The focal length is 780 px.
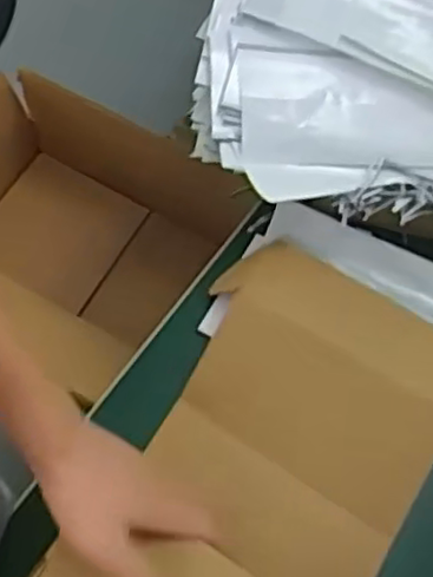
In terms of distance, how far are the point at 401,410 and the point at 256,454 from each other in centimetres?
12.3

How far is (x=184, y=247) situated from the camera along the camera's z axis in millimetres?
1055

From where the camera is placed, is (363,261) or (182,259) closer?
(363,261)

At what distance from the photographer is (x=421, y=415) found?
2.059 feet

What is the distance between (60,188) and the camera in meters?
1.122

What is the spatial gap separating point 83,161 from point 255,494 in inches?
22.73

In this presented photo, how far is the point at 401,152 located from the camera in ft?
2.171

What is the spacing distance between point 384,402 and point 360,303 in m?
0.079

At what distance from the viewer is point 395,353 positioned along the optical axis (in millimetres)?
636

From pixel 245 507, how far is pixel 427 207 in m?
0.288

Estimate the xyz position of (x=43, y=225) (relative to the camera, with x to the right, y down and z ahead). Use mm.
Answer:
(-256, -92, 1141)

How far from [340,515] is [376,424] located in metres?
0.075

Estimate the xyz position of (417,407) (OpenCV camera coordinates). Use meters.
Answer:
(0.155, 0.090, 0.629)

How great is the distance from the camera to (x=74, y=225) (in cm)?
113.0

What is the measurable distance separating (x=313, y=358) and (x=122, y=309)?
1.523 feet

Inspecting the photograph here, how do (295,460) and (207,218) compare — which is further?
(207,218)

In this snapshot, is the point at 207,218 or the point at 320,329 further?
the point at 207,218

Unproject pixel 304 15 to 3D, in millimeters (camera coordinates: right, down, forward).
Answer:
(80, -244, 672)

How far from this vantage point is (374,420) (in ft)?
2.103

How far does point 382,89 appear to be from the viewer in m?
0.666

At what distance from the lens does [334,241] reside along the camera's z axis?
700 millimetres
